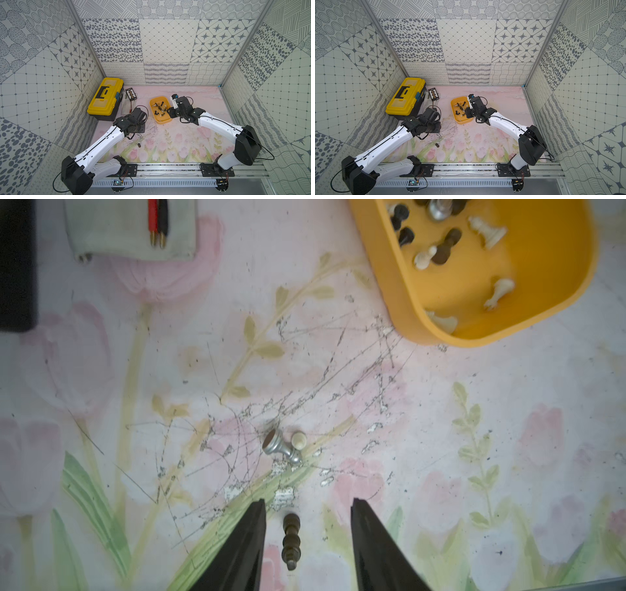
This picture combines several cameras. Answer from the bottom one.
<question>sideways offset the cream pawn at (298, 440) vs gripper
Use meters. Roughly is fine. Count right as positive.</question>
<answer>-0.01</answer>
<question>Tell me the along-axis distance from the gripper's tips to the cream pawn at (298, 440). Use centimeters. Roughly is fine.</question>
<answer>12</answer>
